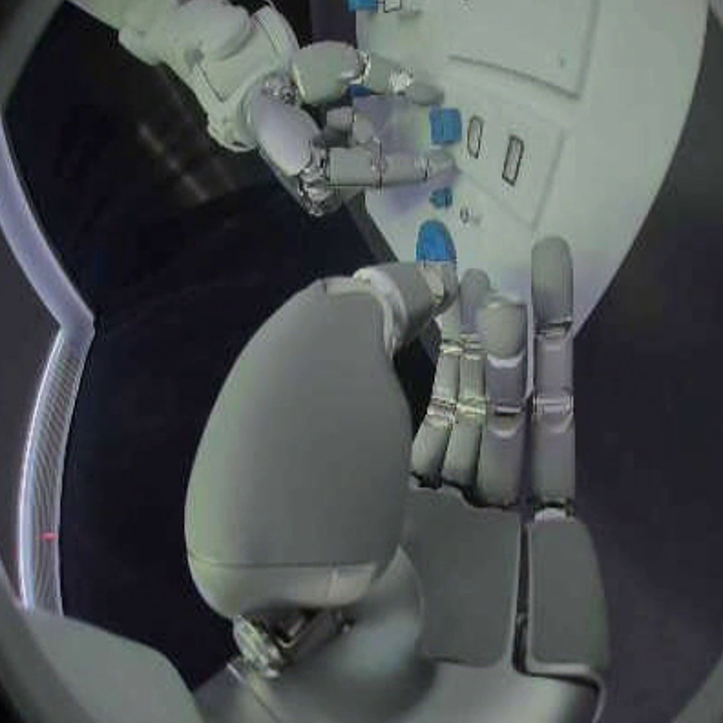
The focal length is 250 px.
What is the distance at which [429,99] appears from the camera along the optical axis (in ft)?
0.473

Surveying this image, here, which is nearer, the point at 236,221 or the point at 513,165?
the point at 513,165

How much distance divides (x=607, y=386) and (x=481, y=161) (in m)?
0.146

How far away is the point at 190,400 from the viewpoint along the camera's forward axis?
2.532 feet

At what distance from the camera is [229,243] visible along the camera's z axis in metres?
1.102

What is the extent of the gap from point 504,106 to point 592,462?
0.662 feet

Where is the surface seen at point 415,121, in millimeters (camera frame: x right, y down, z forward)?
(48, -186, 189)

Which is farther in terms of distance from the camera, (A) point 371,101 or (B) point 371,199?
(B) point 371,199

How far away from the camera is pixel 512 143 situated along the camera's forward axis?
104 millimetres

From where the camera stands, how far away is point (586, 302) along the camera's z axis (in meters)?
0.100

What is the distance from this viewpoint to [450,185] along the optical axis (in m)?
0.184

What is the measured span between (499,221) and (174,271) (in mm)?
1494

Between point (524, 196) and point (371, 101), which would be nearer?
point (524, 196)

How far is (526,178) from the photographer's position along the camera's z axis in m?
0.105

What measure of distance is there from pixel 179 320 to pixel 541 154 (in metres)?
1.244

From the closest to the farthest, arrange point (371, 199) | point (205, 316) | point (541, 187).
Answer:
point (541, 187) → point (371, 199) → point (205, 316)

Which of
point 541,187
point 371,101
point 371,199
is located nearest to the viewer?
point 541,187

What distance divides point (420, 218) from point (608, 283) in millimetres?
207

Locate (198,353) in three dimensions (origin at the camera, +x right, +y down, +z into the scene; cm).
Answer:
(-63.7, -1.6, 85.0)

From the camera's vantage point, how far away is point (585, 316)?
105mm

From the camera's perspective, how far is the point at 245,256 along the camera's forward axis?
1038 millimetres

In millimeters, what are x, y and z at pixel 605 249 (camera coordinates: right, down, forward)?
(122, -44, 79)

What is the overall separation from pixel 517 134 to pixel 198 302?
47.30 inches
